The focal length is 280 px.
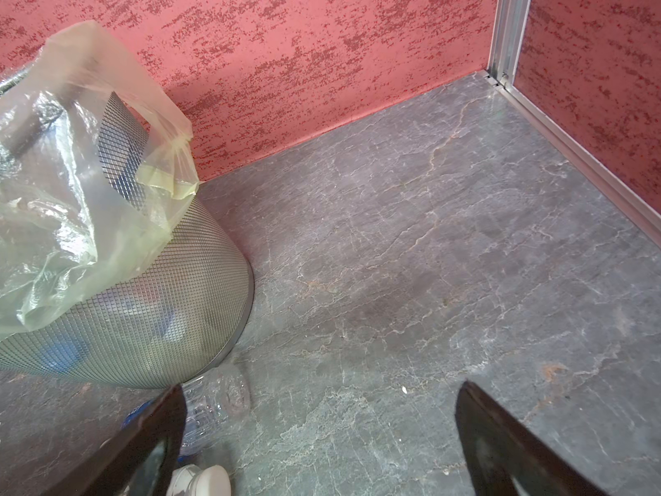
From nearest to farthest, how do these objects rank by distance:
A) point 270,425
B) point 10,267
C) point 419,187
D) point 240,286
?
point 10,267
point 270,425
point 240,286
point 419,187

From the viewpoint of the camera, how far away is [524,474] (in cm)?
6.7

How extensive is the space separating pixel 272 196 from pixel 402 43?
32.8 centimetres

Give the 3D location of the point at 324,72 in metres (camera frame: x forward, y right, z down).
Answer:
(0.479, -0.011, -0.287)

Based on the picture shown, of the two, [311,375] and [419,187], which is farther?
[419,187]

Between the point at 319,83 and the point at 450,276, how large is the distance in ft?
1.250

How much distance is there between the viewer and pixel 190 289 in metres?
0.292

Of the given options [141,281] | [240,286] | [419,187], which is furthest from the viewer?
[419,187]

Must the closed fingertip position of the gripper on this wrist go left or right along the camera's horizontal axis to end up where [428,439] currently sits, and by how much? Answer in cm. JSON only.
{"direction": "right", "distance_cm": 9.3}

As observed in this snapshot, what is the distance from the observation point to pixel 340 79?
49.3cm

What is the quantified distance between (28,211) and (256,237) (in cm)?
31.1

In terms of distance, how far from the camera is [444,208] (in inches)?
14.85

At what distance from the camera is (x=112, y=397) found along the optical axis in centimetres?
37.2

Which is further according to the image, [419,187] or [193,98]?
[193,98]

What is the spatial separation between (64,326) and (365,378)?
269 millimetres

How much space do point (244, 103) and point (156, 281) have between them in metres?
0.362

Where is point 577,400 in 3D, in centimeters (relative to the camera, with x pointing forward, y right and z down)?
(24.7, 20.5, 11.9)

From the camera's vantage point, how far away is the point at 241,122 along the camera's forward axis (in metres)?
0.518

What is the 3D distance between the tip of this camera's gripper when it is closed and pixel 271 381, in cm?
25.7

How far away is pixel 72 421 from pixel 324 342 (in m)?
0.370

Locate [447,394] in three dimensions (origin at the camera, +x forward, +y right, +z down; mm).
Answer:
(273, 110, 129)

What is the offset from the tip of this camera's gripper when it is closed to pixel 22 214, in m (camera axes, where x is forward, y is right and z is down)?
(0.044, -0.158, -0.065)

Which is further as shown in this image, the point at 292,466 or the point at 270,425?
the point at 270,425

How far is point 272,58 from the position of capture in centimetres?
44.7

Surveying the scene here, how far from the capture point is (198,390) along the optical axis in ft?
1.121

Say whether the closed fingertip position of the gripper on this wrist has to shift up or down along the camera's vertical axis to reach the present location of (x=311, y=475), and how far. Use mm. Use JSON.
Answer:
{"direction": "down", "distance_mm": 154}

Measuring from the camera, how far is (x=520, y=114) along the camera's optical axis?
42.0cm
